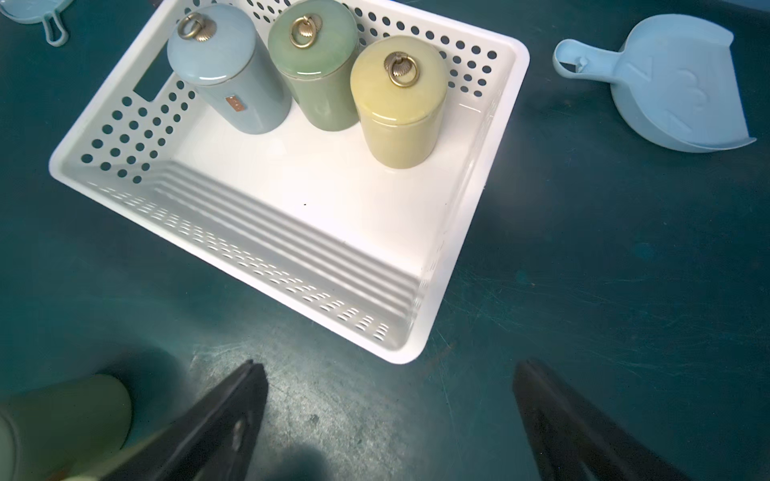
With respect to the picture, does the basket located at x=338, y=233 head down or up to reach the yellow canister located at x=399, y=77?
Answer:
up
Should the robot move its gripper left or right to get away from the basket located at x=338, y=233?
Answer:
right
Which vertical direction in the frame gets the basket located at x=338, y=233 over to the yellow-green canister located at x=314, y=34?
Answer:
up
